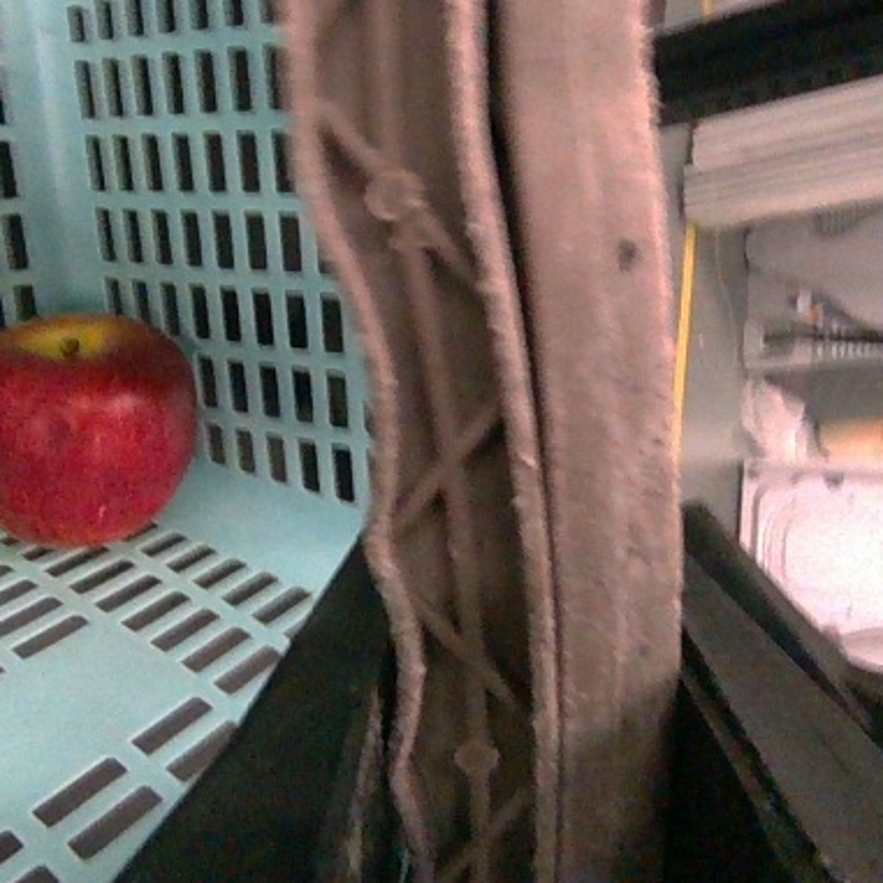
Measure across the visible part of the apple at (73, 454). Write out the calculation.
Physical size ≈ 7.9 cm
Endpoints: (73, 316), (73, 545)
Apparent size = 545 − 316 = 229 px
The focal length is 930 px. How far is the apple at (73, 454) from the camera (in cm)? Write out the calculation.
Distance = focal length × physical size ÷ apparent size = 930 × 7.9 ÷ 229 = 32.1 cm
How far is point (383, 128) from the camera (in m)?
0.073
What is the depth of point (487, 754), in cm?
7.4
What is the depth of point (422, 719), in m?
0.075
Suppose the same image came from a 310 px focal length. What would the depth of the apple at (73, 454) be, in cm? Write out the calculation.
Distance = focal length × physical size ÷ apparent size = 310 × 7.9 ÷ 229 = 10.7 cm
